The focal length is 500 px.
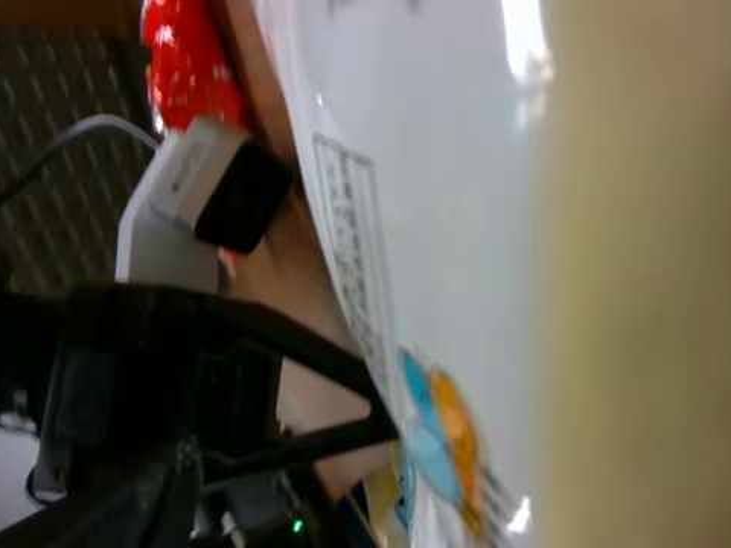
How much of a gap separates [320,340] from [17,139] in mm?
481

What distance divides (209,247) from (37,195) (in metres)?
0.40

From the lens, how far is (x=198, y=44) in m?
0.24

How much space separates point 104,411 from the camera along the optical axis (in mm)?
159

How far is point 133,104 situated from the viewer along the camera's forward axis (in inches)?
21.20

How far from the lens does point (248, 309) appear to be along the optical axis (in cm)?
17.7

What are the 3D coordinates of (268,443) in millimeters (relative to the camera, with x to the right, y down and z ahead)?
(-33, 58, 172)

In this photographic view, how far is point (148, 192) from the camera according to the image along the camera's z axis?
0.653ft

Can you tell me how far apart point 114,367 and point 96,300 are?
0.02 m

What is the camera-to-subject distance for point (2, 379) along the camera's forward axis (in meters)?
0.18

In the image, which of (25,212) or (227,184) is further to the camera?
(25,212)

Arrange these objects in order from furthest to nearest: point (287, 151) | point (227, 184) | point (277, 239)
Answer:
point (277, 239) > point (287, 151) > point (227, 184)

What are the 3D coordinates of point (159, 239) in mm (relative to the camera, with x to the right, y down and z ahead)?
(-83, -14, 205)

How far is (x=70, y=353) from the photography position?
0.15m

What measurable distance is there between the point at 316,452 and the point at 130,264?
105 mm

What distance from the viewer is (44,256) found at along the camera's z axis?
53.5 cm

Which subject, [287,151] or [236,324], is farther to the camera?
[287,151]
